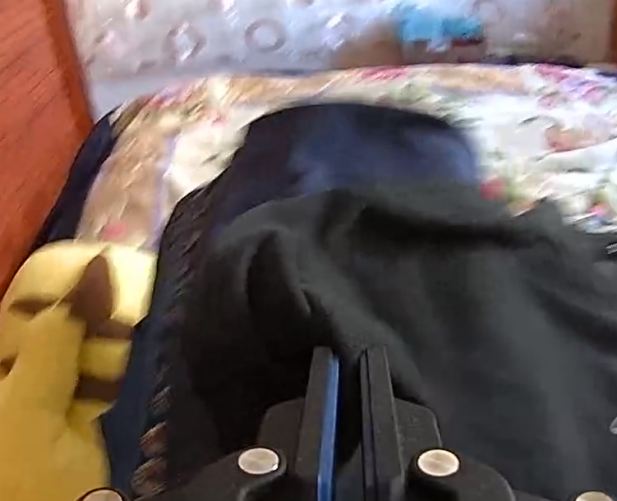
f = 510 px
1. Is pixel (553, 34) located more distant from the camera compared to the yellow plush toy at (43, 402)? Answer yes or no.
Yes
2. Is pixel (315, 52) located more distant from the camera compared to pixel (492, 291)? Answer yes or no.
Yes
3. Is pixel (449, 318) located more distant from the camera compared to pixel (278, 11)? Answer yes or no.
No
4. Is pixel (577, 313) located more distant from the camera compared to pixel (595, 215)? Answer yes or no.
No
5. In the actual world, pixel (315, 52) is how far from the yellow plush toy at (43, 402)? Give it in mm.
1804 millimetres
